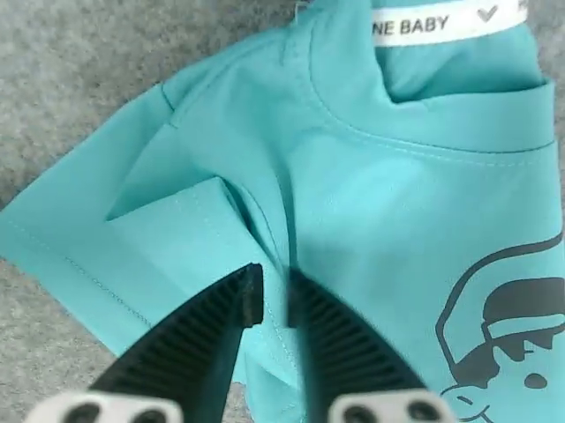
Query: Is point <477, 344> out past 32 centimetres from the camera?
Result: No.
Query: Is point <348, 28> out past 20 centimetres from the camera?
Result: No.
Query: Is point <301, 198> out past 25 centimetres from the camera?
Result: No.
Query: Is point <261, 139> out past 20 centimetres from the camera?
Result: No.
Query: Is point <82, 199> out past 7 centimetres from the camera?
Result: Yes.
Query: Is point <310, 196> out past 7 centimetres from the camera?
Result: Yes.
